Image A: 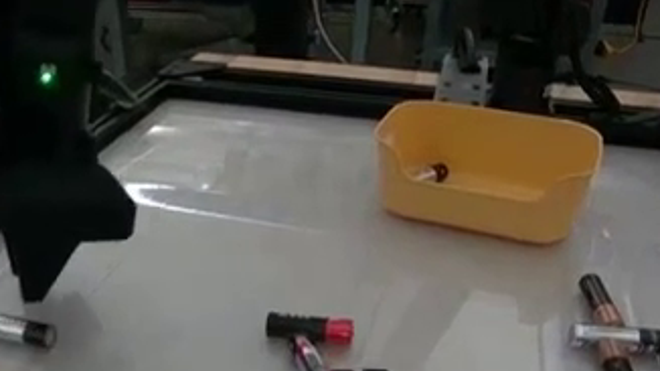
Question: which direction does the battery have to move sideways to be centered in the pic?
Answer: Right

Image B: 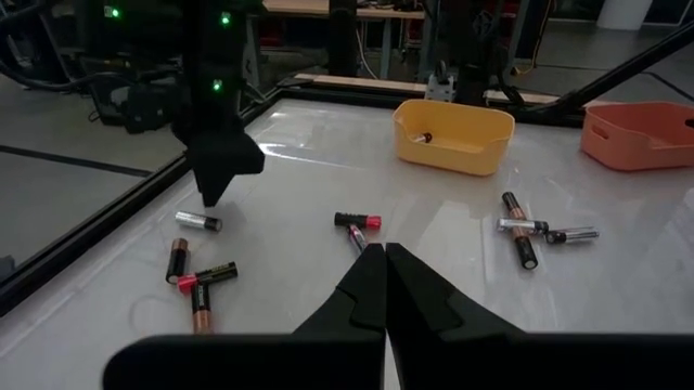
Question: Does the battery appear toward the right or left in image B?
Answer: Left

